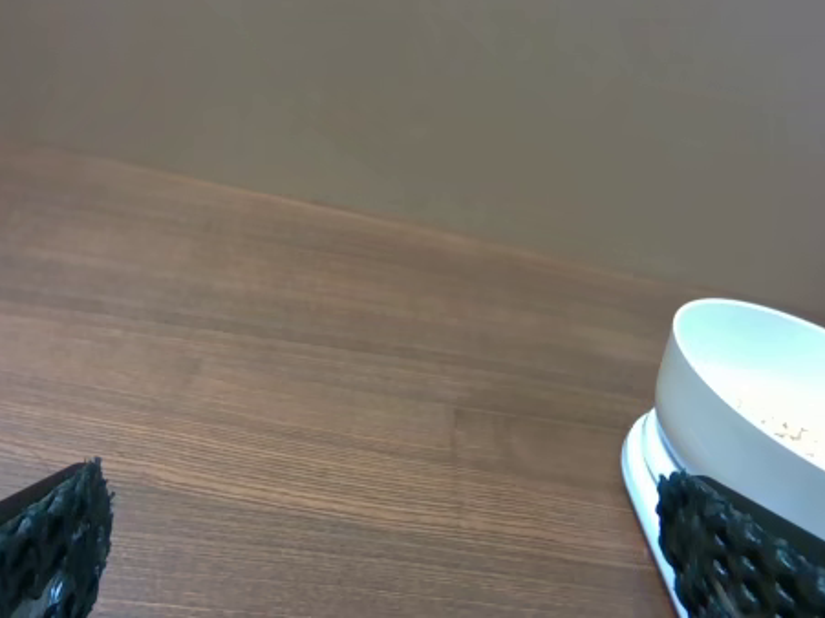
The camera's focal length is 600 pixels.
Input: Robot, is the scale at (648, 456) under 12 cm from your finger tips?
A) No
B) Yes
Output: A) No
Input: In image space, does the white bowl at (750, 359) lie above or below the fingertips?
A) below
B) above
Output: B) above
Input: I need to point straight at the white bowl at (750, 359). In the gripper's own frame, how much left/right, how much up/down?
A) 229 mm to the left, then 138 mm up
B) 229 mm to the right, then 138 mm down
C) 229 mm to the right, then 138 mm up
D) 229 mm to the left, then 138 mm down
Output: B) 229 mm to the right, then 138 mm down
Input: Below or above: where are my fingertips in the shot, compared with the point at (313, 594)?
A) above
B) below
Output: A) above
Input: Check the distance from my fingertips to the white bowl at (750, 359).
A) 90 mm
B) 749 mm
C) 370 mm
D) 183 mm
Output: C) 370 mm
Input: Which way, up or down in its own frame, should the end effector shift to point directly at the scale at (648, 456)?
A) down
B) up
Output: A) down
